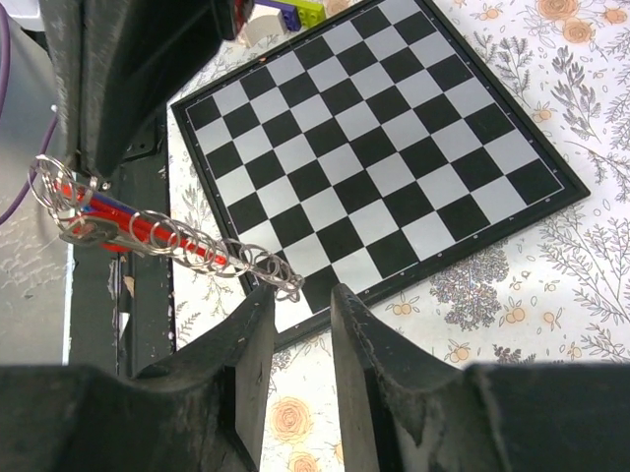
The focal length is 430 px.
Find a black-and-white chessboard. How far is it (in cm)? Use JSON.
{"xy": [379, 164], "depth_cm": 42.1}
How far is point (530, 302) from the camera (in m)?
0.372
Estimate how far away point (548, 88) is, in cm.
42.8
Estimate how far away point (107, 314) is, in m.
0.458
